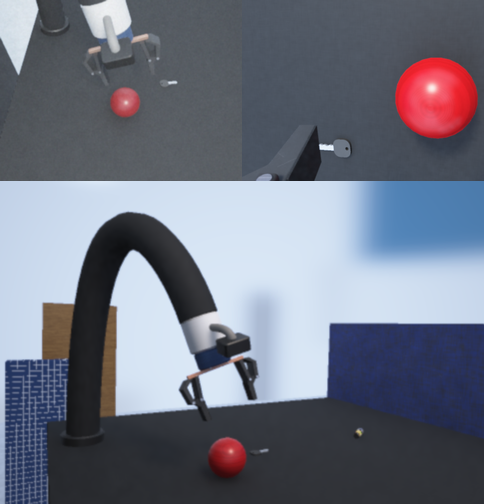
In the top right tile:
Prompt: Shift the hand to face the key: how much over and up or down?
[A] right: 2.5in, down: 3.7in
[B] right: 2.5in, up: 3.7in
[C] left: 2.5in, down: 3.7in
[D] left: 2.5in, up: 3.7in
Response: [C]

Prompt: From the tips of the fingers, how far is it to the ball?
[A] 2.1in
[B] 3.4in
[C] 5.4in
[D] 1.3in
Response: [A]

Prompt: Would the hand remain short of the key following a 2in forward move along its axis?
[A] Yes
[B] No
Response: [A]

